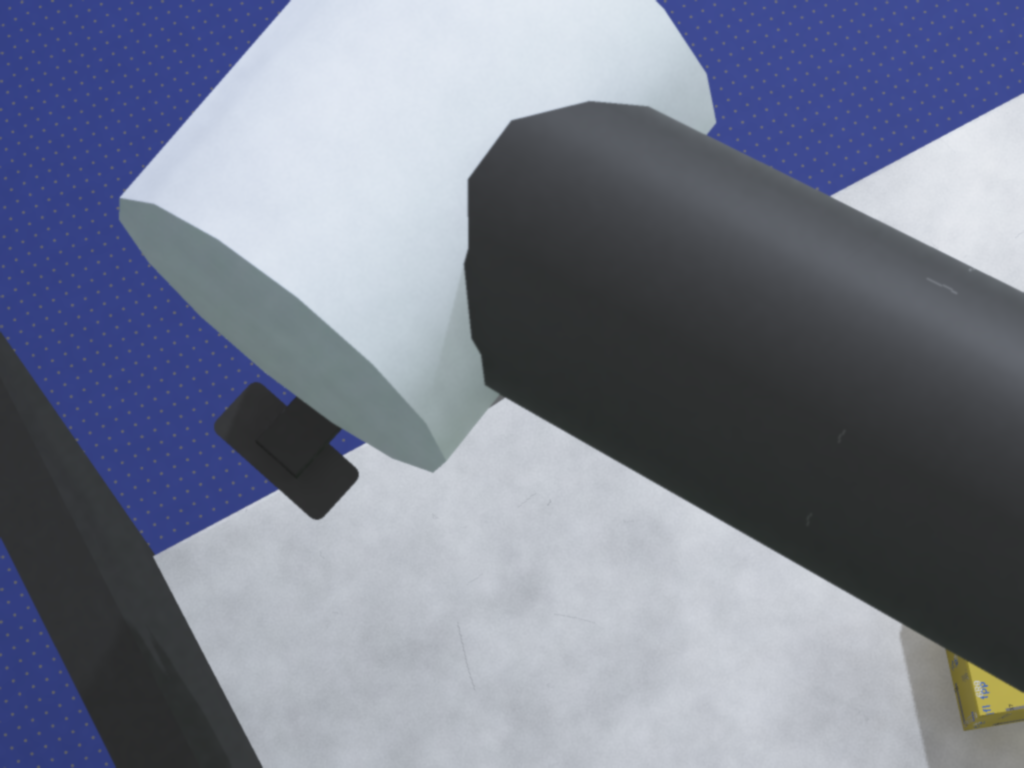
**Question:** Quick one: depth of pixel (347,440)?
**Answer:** Approximately 1.726 metres.

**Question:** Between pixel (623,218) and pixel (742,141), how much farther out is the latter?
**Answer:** Approximately 1.291 metres.

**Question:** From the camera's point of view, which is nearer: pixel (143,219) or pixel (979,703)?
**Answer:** Pixel (143,219).

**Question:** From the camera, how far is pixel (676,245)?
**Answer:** Approximately 0.499 metres.

